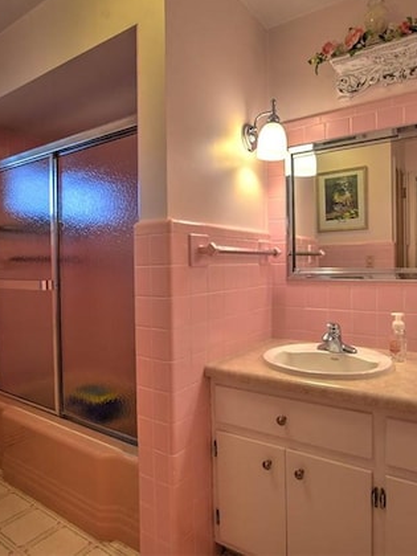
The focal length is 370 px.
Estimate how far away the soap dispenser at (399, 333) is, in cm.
143.5
